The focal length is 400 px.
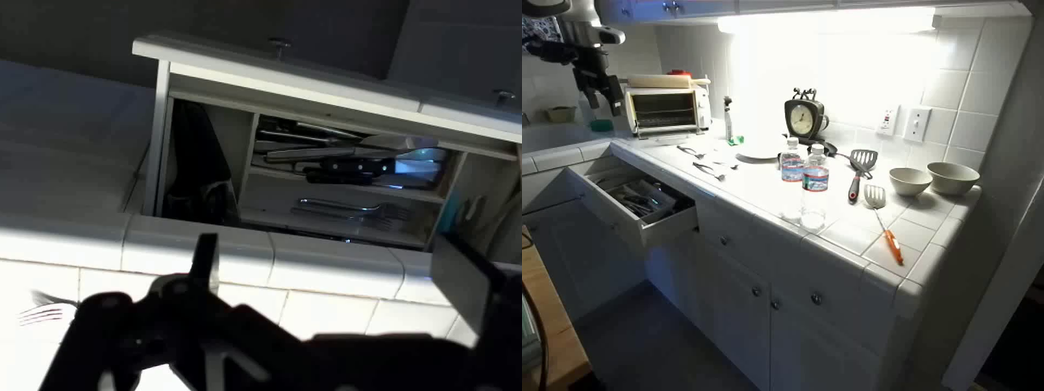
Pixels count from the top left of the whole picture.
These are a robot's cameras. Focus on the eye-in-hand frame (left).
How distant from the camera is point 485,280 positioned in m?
0.127

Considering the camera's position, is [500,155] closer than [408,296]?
No

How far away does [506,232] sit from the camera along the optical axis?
60.6cm

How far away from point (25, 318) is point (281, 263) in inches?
10.99

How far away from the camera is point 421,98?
0.440 meters

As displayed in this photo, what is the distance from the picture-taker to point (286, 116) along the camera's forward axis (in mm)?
505

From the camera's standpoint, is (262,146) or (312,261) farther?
(262,146)

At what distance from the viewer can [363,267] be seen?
0.453 m

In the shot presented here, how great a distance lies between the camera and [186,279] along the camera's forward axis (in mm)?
119

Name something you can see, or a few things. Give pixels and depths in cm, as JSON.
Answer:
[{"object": "pale drawer", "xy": [282, 81], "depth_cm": 44.0}]

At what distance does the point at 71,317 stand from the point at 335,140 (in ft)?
1.238

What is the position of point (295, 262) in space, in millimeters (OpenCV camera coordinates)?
(38, 73, 435)

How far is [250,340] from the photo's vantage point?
0.086m

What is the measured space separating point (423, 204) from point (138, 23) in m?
0.900

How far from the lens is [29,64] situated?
43.90 inches

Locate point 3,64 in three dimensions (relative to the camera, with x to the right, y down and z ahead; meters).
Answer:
(-0.667, -0.340, 1.021)

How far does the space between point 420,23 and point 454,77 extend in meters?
0.227

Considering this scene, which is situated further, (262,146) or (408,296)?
(262,146)
